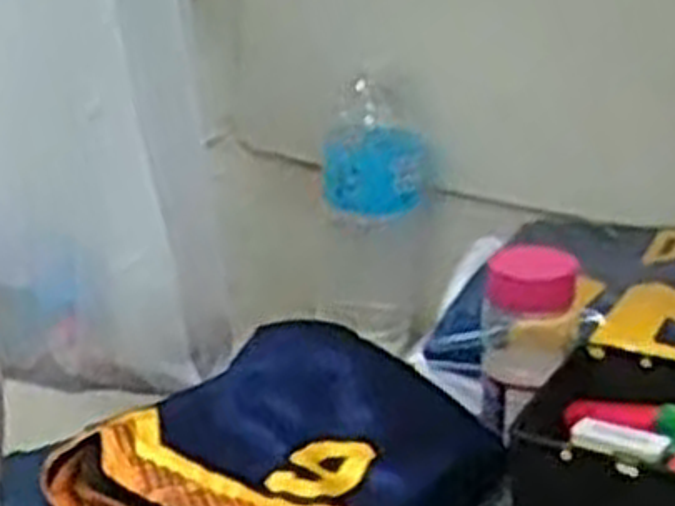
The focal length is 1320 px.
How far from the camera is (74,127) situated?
2.465 feet

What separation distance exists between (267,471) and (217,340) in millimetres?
146

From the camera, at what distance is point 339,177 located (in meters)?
1.047

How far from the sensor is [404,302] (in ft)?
3.715

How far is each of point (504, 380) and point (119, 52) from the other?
315 millimetres

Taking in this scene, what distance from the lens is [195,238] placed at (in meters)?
0.798

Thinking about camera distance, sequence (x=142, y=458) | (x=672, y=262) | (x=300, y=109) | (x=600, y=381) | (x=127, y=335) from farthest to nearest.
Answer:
1. (x=300, y=109)
2. (x=672, y=262)
3. (x=600, y=381)
4. (x=127, y=335)
5. (x=142, y=458)

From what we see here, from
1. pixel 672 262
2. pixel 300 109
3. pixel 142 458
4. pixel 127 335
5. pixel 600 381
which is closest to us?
pixel 142 458

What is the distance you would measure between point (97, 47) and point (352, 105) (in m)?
0.342

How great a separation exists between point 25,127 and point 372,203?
1.136ft

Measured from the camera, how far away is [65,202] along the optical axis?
2.515 feet

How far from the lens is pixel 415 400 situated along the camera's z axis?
79.4 cm

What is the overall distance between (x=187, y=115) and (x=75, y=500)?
9.17 inches

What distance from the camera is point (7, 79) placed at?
759 mm

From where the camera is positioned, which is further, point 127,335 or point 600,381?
point 600,381

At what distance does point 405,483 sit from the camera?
71.9cm

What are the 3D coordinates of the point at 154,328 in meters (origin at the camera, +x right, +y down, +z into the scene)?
(-0.108, 0.045, 0.778)

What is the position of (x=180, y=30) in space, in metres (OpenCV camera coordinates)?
(-0.091, -0.128, 0.769)

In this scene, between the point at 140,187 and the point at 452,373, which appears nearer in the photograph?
the point at 140,187

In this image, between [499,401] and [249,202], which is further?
[249,202]

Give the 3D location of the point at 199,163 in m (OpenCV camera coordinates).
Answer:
(-0.083, -0.053, 0.795)

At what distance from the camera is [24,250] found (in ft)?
2.573

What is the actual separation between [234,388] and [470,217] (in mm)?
346
